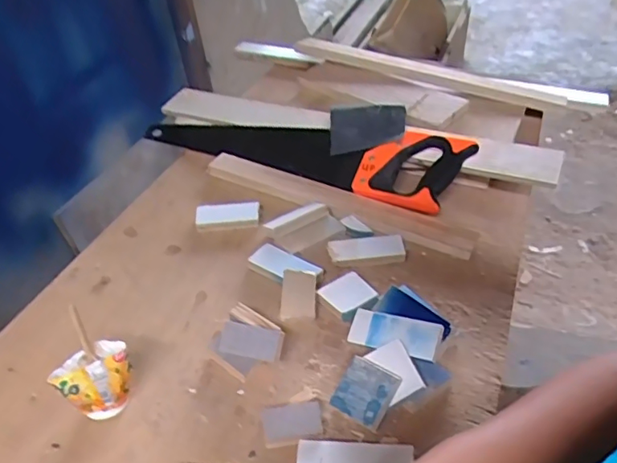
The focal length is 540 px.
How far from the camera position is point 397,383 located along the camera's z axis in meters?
0.504

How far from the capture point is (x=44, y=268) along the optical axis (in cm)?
107.3

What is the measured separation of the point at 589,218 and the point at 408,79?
4.334 ft

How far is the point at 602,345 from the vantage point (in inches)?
58.41

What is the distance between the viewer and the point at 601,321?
156.2cm

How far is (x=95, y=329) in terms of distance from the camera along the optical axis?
60.9cm

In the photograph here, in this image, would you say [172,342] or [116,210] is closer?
[172,342]

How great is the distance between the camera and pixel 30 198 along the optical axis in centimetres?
103.6

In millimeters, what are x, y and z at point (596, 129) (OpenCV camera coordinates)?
(1238, -440, 2341)

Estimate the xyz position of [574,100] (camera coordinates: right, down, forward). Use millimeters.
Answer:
(455, -224, 932)

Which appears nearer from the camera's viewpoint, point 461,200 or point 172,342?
point 172,342

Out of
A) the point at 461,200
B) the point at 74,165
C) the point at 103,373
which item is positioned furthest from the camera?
the point at 74,165

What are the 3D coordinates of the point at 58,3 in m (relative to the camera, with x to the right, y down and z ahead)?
(-0.474, -0.431, 1.030)

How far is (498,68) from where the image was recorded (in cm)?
266.3

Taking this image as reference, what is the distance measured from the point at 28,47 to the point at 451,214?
80.9cm

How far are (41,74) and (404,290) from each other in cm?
82.2

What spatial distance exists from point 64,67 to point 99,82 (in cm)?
8.8

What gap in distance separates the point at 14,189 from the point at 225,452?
0.740 m

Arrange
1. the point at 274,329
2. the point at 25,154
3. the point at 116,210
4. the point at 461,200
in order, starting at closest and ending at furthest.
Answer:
the point at 274,329
the point at 461,200
the point at 25,154
the point at 116,210

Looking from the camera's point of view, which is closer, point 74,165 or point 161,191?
point 161,191

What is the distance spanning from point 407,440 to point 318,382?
104 mm

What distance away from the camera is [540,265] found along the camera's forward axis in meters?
1.799

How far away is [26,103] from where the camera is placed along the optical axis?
100.1cm
